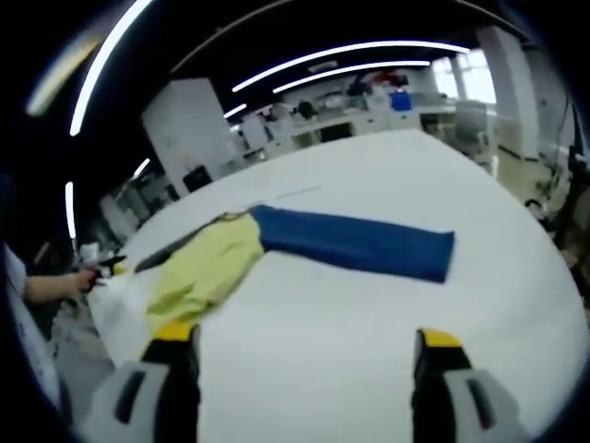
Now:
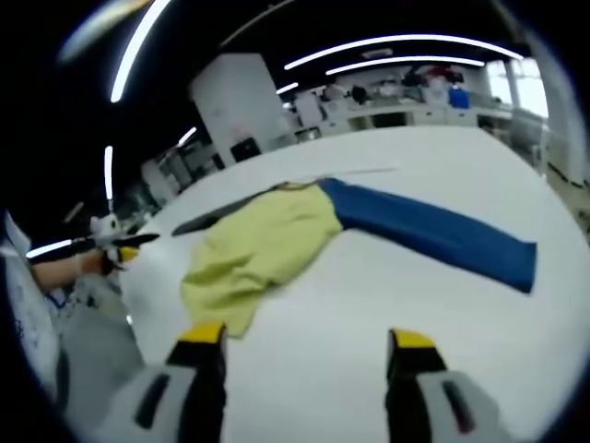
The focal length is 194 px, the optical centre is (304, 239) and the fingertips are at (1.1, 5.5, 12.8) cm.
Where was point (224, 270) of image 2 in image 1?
[177, 298]
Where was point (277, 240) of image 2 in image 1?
[215, 268]
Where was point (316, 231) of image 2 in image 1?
[242, 257]
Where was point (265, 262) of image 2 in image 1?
[204, 288]
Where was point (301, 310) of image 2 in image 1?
[231, 323]
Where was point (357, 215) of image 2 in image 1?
[276, 238]
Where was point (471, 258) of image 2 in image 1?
[382, 261]
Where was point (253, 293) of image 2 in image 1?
[197, 313]
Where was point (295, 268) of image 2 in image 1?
[225, 290]
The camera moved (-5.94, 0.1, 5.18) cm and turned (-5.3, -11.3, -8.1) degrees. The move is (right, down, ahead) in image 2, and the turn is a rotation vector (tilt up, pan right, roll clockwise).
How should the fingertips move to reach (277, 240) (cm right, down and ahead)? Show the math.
Same point in image 1: (215, 268)
Lens distortion: too large to triangulate
Depth by eye ≈ 31.2 cm
Right of the camera = (x − centre x) × depth ÷ focal length = (277 − 304) × 31.2 ÷ 194 = -4.3 cm
Down from the camera = (y − centre y) × depth ÷ focal length = (240 − 239) × 31.2 ÷ 194 = 0.2 cm
Offset = (right, down, depth) − fingertips = (-4.3, 0.2, 31.2) − (1.1, 5.5, 12.8) = (-5.4, -5.3, 18.4) cm
Would the fingertips close on that exact spot? no
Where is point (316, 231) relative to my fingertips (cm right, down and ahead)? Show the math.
Same point in image 1: (242, 257)
Lens distortion: too large to triangulate
Depth by eye ≈ 29.0 cm
Right of the camera = (x − centre x) × depth ÷ focal length = (316 − 304) × 29.0 ÷ 194 = 1.8 cm
Down from the camera = (y − centre y) × depth ÷ focal length = (231 − 239) × 29.0 ÷ 194 = -1.2 cm
Offset = (right, down, depth) − fingertips = (1.8, -1.2, 29.0) − (1.1, 5.5, 12.8) = (0.7, -6.7, 16.2) cm
Would the fingertips close on that exact spot? no
